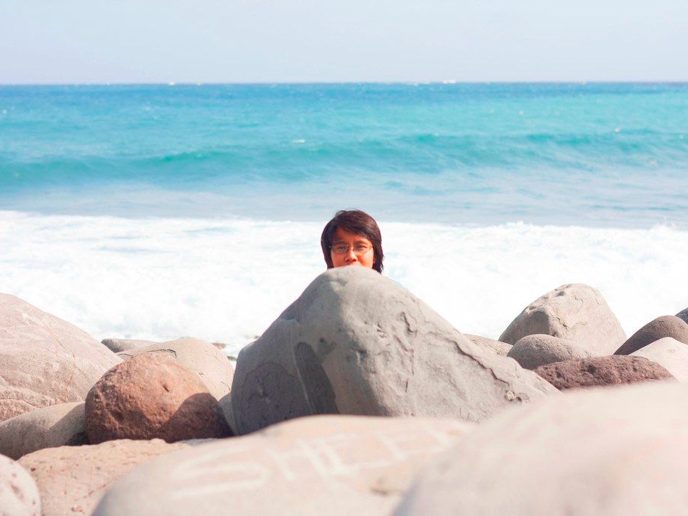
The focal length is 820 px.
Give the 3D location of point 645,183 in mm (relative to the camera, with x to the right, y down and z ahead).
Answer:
(6671, -1639, 18106)

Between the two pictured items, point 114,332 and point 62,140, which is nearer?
point 114,332

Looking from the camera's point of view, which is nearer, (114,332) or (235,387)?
(235,387)

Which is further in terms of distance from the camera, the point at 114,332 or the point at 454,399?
the point at 114,332

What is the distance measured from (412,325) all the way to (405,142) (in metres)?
21.5

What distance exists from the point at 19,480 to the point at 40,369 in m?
1.47

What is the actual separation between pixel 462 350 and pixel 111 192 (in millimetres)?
15987

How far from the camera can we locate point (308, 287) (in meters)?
3.06

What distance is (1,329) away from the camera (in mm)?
4037

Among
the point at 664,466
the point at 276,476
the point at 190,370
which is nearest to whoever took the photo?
the point at 664,466

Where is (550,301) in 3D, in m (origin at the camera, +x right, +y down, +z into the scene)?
(1.44, 0.30, 5.68)

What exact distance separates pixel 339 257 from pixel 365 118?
3047 centimetres

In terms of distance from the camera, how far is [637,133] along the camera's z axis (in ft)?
91.4

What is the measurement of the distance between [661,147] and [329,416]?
79.8 feet

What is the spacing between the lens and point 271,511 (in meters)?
1.69

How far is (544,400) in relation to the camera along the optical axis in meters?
1.51

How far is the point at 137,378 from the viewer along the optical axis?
3243 millimetres

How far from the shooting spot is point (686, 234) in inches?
451

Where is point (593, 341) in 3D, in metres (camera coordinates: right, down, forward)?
(1.71, 0.58, 5.62)

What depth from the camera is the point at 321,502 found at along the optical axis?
1714mm

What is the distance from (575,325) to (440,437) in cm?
387

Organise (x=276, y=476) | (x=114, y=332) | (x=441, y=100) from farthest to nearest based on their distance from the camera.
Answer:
(x=441, y=100), (x=114, y=332), (x=276, y=476)

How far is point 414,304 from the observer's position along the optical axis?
2.99 m
